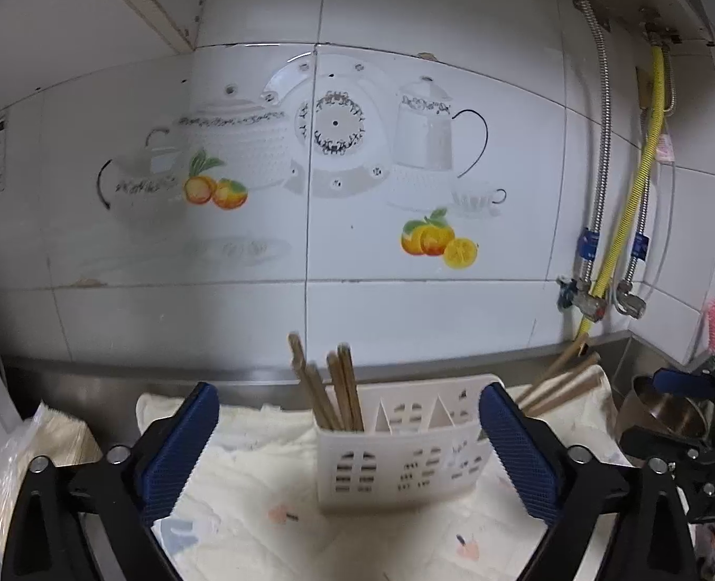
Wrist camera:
closest between pixel x=385, y=370 and pixel x=455, y=411	pixel x=455, y=411
depth to pixel x=125, y=301	30 centimeters
pixel x=251, y=281 depth from viewpoint	33 centimeters
